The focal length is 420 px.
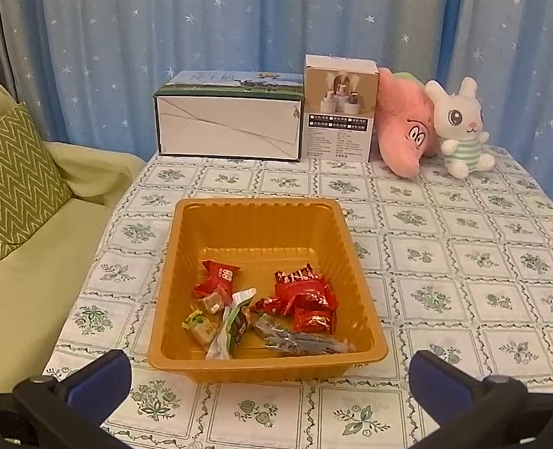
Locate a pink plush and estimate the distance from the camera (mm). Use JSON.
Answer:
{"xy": [404, 131], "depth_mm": 780}

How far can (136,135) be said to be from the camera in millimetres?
1340

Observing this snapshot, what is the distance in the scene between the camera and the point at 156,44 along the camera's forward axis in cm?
111.8

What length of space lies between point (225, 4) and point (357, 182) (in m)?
0.62

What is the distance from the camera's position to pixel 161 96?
2.460ft

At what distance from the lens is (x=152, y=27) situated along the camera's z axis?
109.1cm

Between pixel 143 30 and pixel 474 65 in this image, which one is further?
pixel 143 30

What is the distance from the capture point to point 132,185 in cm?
71.3

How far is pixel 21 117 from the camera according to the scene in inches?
45.87

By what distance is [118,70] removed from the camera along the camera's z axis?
1224 millimetres

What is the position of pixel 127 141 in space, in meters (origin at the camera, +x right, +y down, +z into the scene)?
(-0.502, -0.287, 1.364)

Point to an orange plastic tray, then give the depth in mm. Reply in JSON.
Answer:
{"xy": [258, 216], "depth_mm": 568}

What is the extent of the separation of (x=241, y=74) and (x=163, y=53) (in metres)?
0.39

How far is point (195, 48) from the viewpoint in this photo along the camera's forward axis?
1.08 m

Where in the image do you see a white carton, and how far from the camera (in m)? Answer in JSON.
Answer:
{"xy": [227, 122], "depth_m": 0.774}

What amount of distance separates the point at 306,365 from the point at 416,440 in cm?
13.8

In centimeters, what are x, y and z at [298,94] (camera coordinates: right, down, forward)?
(4.1, -24.3, 76.7)

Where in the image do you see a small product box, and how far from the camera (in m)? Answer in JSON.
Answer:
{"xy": [338, 111], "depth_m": 0.769}

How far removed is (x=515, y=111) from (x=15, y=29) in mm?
1569

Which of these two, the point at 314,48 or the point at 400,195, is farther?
the point at 314,48

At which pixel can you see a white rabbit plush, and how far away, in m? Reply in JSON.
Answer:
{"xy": [458, 125], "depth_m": 0.738}

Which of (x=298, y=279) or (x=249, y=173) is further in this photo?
(x=249, y=173)
